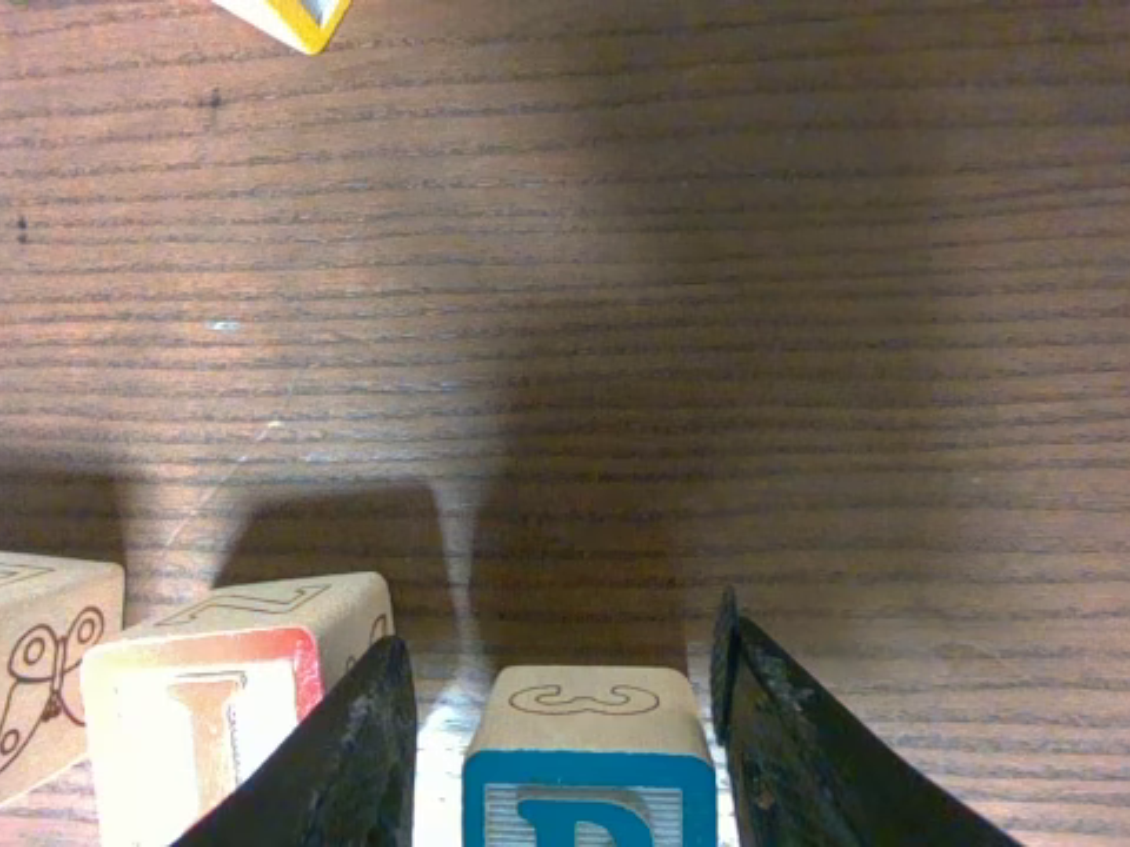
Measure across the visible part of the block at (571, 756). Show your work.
Physical span ≈ 2.7 cm
Endpoints: (469, 756), (709, 756)
Span in pixels = 709 - 469 = 240 px
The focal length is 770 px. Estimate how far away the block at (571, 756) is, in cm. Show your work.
Depth = focal length · physical span / span in pixels = 770 · 2.7 / 240 = 8.7 cm
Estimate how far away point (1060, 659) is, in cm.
11.1
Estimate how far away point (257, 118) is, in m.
0.121
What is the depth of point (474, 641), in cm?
11.9
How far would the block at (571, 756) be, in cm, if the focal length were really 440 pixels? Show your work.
Depth = focal length · physical span / span in pixels = 440 · 2.7 / 240 = 5.0 cm
